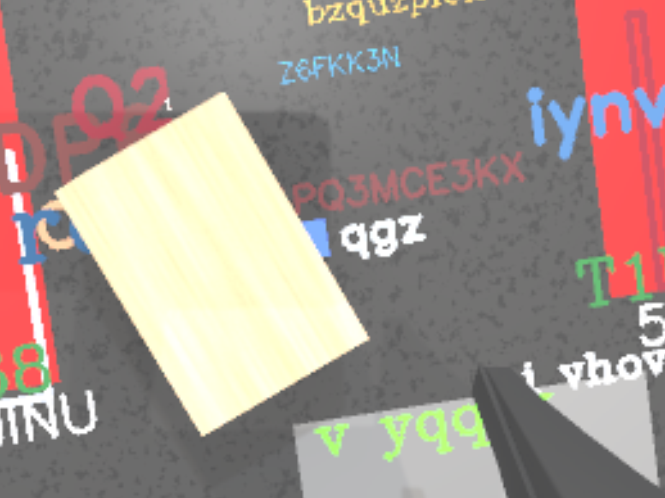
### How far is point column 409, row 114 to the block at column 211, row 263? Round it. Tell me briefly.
approx 5 cm

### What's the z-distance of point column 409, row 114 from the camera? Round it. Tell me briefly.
Its depth is about 14 cm.

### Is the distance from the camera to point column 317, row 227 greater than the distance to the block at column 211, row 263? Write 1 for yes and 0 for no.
1

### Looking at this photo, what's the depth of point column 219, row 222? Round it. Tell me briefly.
About 11 cm.

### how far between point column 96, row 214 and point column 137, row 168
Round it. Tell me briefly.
It's about 1 cm.

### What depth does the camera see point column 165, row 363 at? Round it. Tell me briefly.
Its depth is about 12 cm.

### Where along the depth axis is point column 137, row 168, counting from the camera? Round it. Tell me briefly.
Approximately 11 cm.

